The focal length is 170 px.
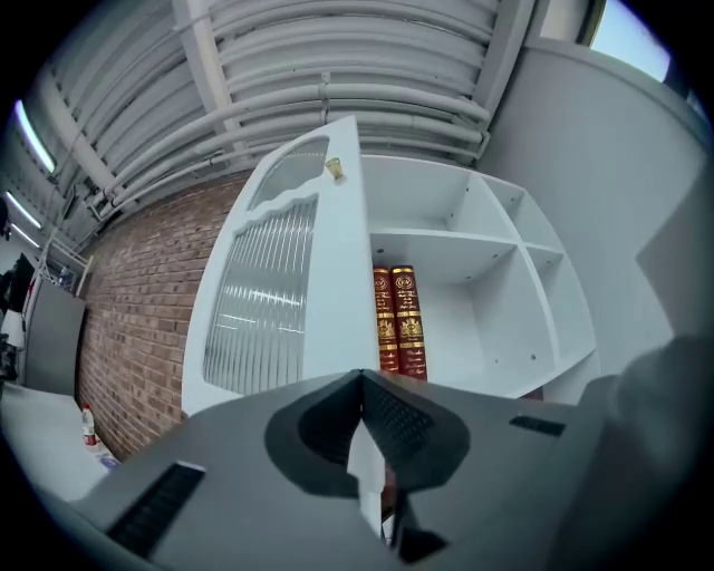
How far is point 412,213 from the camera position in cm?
62.7

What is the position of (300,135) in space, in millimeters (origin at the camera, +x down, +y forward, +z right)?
(-934, 811, -357)

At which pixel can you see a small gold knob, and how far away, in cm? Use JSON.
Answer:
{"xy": [334, 168], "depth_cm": 18.7}

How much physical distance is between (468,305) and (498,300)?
114mm

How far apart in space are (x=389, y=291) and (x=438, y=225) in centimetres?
48.5

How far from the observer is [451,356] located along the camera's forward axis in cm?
43.9

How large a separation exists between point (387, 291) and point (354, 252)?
0.644 ft

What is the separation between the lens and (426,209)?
1.986 ft

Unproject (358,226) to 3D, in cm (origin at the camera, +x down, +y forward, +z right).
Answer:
(-5.7, 15.7, 0.0)

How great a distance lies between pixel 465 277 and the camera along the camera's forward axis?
18.93 inches

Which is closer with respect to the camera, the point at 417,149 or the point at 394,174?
the point at 394,174

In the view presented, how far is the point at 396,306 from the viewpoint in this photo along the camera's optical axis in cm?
32.1

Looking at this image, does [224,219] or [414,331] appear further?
[224,219]

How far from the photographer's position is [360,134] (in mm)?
832

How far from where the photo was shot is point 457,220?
56.7cm

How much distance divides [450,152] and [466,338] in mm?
1254

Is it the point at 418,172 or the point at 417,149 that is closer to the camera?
the point at 418,172

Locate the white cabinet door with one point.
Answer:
(286,279)

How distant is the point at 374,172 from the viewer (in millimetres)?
474
